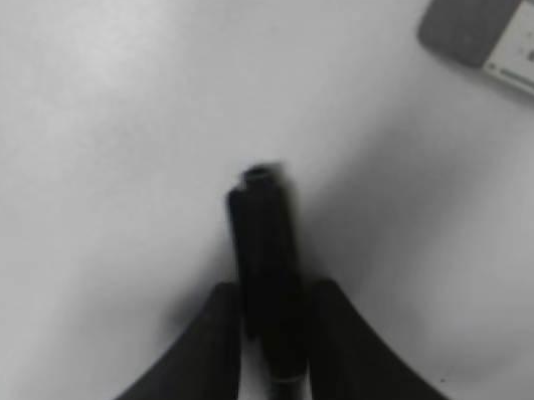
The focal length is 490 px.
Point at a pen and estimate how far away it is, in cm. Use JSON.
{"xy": [263, 237], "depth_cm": 10.8}
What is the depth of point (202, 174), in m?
0.10
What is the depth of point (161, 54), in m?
0.10
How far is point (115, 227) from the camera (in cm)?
11.1
